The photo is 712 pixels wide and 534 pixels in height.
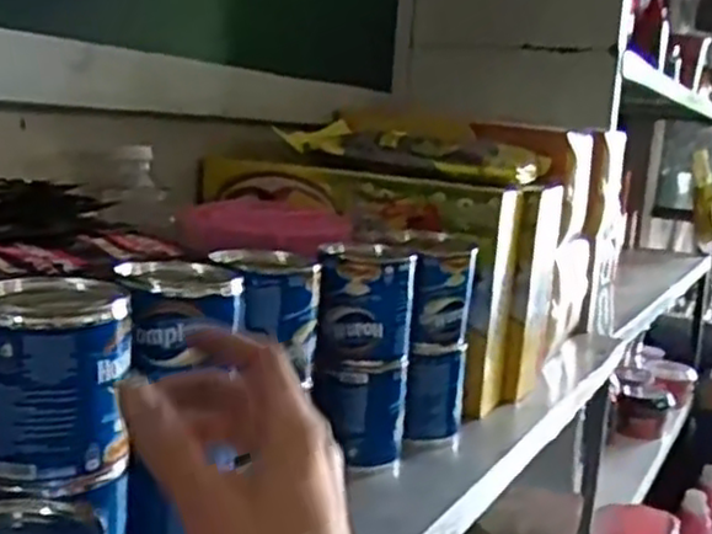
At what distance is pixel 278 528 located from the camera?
1.019 feet

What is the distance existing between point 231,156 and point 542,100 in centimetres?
47.2

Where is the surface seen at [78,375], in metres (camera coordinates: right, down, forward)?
(-0.124, 0.049, 0.390)

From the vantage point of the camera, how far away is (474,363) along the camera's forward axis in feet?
2.462

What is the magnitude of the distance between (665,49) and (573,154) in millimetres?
772

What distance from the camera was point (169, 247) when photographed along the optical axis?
606 mm

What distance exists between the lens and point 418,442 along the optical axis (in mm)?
692

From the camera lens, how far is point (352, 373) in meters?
0.621

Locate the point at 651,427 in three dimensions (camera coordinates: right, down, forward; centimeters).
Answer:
(73.1, 39.8, 213.6)

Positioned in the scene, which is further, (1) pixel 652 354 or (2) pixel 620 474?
(1) pixel 652 354

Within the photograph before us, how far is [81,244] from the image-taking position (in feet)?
1.855

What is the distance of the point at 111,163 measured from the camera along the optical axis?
0.733 m

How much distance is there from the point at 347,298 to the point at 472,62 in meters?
0.668

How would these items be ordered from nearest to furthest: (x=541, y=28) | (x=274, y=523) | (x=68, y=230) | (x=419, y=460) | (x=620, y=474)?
(x=274, y=523), (x=68, y=230), (x=419, y=460), (x=541, y=28), (x=620, y=474)

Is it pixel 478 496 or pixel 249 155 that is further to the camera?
pixel 249 155

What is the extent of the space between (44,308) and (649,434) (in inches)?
77.93

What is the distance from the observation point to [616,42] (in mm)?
1063

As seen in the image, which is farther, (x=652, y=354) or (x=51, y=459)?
(x=652, y=354)

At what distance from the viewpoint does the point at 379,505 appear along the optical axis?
599mm

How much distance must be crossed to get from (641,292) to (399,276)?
5.349ft

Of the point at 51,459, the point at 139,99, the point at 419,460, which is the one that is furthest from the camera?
the point at 139,99

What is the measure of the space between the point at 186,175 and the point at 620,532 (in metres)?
0.997

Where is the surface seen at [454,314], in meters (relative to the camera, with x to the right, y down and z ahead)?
(0.078, 0.037, 0.681)
